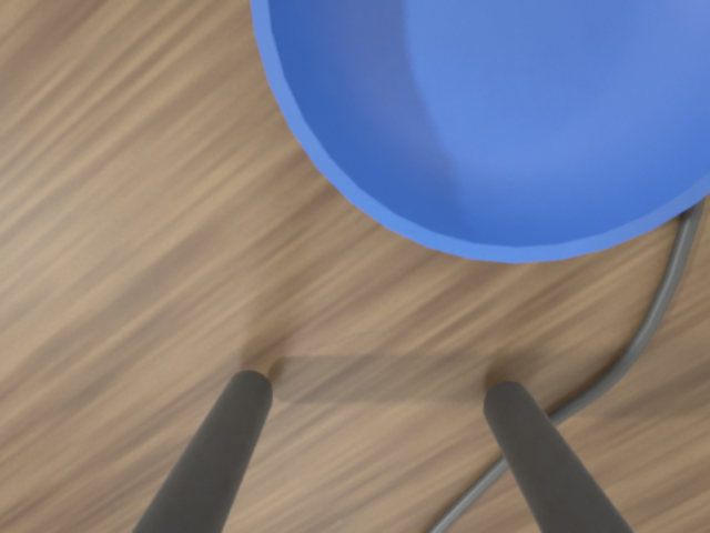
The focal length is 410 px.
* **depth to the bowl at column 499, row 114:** 9.0 centimeters.
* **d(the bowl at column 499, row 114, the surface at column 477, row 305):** 4.6 centimeters.
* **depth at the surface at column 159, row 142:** 9.9 centimeters.
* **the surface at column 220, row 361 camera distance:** 11.0 centimeters.
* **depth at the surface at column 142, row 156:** 10.0 centimeters.
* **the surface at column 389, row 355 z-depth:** 10.8 centimeters.
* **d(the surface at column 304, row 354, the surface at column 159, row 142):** 6.5 centimeters.
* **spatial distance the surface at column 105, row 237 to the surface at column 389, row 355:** 8.0 centimeters.
